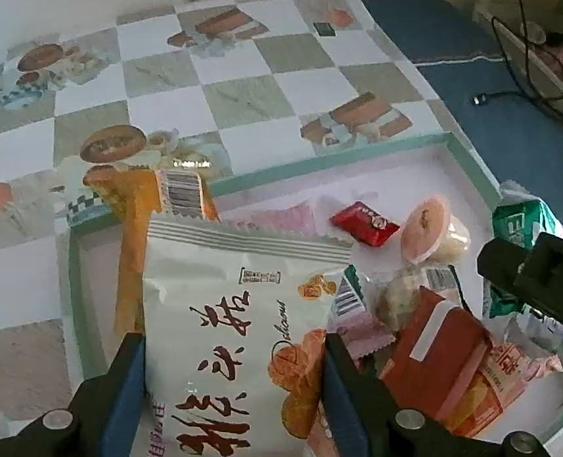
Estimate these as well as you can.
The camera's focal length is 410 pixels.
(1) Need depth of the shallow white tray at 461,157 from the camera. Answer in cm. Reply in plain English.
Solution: From the lens, the shallow white tray at 461,157 is about 29.2 cm away.
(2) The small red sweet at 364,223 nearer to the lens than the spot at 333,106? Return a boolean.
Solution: true
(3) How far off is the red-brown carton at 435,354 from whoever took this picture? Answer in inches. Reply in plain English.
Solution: Along the camera's viewing axis, the red-brown carton at 435,354 is 7.1 in out.
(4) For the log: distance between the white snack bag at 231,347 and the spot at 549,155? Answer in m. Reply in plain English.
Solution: The Euclidean distance from the white snack bag at 231,347 to the spot at 549,155 measures 0.397 m.
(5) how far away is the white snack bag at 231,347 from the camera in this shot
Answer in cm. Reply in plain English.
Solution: The depth of the white snack bag at 231,347 is 10.9 cm.
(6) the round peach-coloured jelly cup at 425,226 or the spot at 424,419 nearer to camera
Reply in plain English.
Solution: Looking at the round peach-coloured jelly cup at 425,226 and the spot at 424,419, the camera sits closer to the spot at 424,419.
